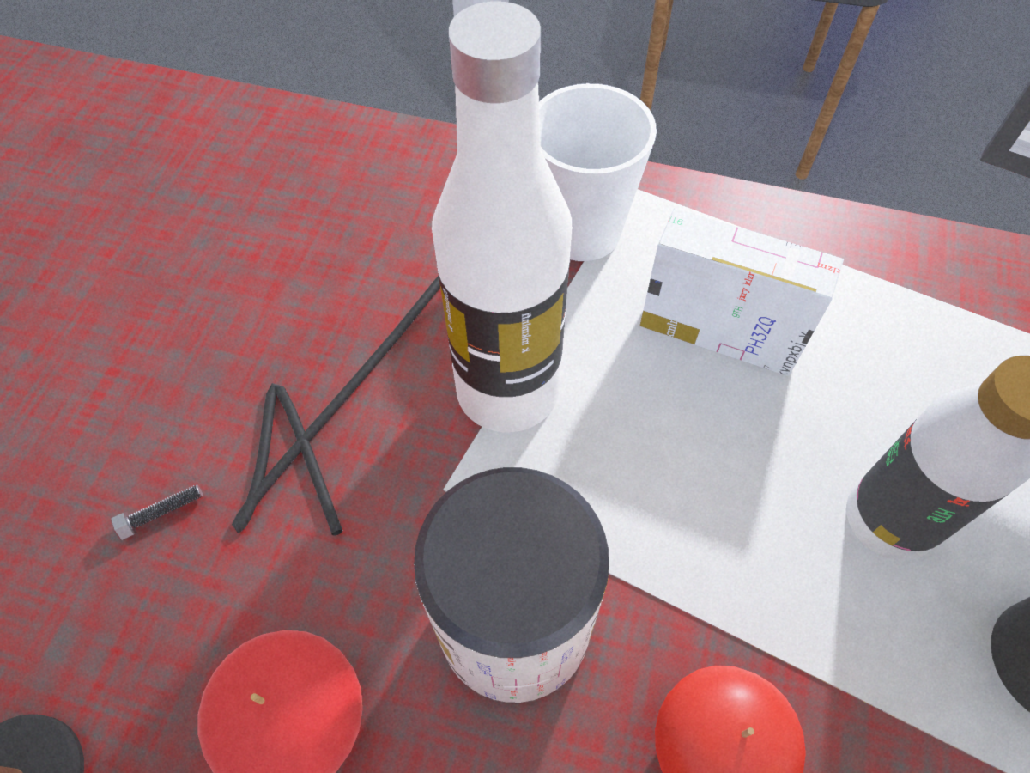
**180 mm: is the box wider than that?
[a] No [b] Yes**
[a]

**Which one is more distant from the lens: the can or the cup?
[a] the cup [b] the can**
[a]

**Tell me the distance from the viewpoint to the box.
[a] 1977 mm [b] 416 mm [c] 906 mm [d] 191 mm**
[b]

